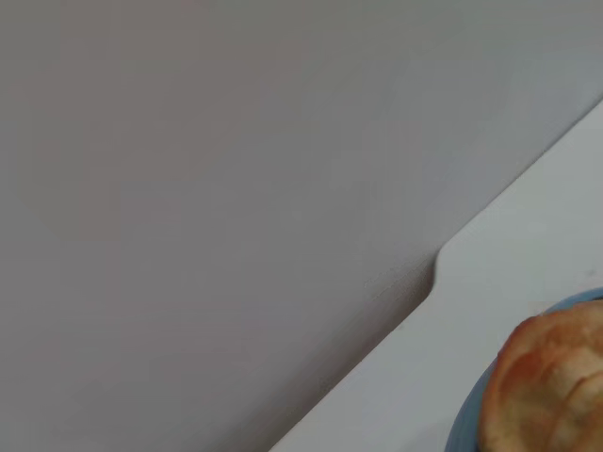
**Which is nearest the camera out of the spot at pixel x=54, y=41 and the spot at pixel x=347, y=146?**
the spot at pixel x=54, y=41

**Which object, the spot at pixel x=538, y=127 or the spot at pixel x=119, y=356, has more distance to the camera?**
the spot at pixel x=538, y=127

**Given the spot at pixel x=243, y=232 and the spot at pixel x=153, y=41, return the one farther from the camera.**
the spot at pixel x=243, y=232

**Could you estimate how far the spot at pixel x=87, y=43 is from the camera, in m?**
0.212 m

**Not the pixel distance, the real one: how far is the spot at pixel x=243, y=232 from the spot at pixel x=538, y=127, in m?**
0.319 m

**The spot at pixel x=347, y=146 and the spot at pixel x=119, y=356: distance, in m?**
0.169 m

